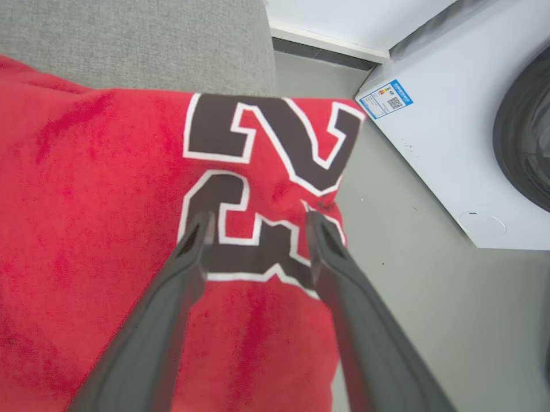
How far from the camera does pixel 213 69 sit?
18.4 cm

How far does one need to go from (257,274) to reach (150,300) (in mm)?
71

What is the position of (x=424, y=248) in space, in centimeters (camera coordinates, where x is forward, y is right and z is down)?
(87.8, 45.1, 12.9)

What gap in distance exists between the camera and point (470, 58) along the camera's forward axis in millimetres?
548

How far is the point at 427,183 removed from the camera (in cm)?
85.5

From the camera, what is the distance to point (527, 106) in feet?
1.751

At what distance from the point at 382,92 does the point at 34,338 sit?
779mm

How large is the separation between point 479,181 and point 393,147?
0.236 meters

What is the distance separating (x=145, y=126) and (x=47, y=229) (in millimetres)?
63

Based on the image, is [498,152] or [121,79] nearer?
[121,79]

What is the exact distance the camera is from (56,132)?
4.52 inches

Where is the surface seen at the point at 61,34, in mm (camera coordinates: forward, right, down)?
(137, -113, -91)

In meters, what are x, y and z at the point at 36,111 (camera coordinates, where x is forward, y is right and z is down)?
(0.110, -0.101, -0.040)

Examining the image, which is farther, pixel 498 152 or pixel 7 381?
pixel 498 152

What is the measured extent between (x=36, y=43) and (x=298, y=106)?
0.137 m

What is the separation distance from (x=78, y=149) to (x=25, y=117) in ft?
0.077

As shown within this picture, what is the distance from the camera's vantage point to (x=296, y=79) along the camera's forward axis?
68.7 centimetres

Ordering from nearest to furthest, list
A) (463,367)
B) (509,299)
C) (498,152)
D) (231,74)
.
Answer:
(231,74)
(498,152)
(463,367)
(509,299)

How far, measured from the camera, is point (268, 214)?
136mm

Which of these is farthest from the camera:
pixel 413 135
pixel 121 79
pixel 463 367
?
pixel 463 367

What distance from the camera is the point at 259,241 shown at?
0.136 m

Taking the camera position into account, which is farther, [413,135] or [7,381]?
[413,135]

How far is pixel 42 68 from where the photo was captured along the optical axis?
131mm
